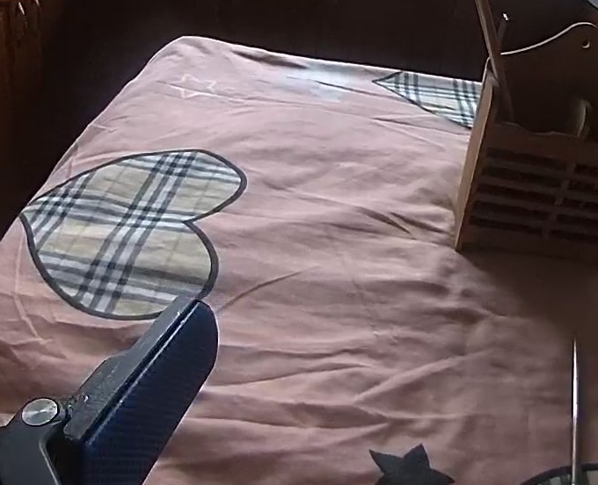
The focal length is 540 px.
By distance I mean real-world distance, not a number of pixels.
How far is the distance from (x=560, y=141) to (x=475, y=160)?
0.06 metres

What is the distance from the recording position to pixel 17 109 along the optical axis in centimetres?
120.6

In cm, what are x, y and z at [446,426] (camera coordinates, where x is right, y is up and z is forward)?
(7.8, -10.8, 29.1)

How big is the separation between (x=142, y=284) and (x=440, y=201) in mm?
262

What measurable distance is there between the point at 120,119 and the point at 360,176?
0.828 ft

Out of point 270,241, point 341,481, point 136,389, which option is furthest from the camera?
point 270,241

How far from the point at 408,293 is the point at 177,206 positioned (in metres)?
0.19

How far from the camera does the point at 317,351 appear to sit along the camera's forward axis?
0.33 meters

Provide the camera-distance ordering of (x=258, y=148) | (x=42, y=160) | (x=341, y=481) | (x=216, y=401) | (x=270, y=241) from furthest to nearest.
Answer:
(x=42, y=160) → (x=258, y=148) → (x=270, y=241) → (x=216, y=401) → (x=341, y=481)

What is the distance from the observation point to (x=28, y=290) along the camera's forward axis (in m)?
0.34

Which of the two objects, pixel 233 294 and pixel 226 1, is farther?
pixel 226 1

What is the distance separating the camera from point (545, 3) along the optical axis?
1.24 m

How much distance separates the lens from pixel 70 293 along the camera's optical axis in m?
0.34

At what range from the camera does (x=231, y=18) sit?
1.41 m

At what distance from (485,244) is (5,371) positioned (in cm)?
35.8

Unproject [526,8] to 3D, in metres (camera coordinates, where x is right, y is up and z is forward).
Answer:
(0.595, 0.623, 1.260)

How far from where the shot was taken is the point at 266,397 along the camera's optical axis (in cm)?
30.0

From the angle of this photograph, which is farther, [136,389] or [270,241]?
[270,241]

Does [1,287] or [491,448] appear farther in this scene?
[1,287]

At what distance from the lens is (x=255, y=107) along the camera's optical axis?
57.2 centimetres

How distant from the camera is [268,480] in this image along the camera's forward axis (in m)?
0.26

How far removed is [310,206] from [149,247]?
136mm

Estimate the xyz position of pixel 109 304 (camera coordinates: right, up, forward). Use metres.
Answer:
(-0.126, -0.044, 0.343)
